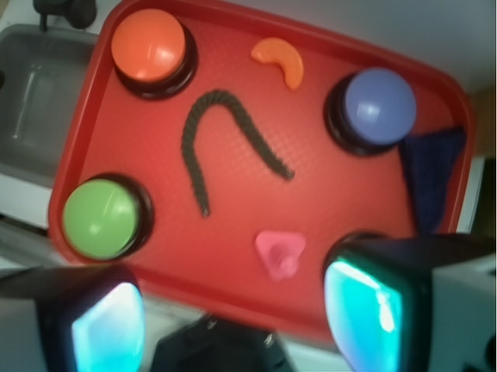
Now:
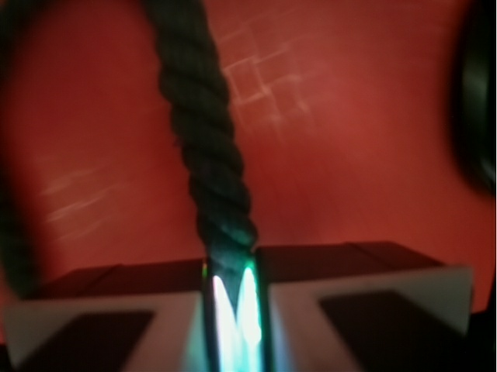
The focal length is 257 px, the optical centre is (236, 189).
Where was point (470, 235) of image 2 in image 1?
[375, 179]
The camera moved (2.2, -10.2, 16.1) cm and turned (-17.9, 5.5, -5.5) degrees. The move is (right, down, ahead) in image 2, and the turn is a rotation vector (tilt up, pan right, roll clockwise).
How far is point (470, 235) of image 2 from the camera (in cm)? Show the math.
In image 1: (375, 179)
Lens distortion: too large to triangulate
Depth ≈ 10.3 cm
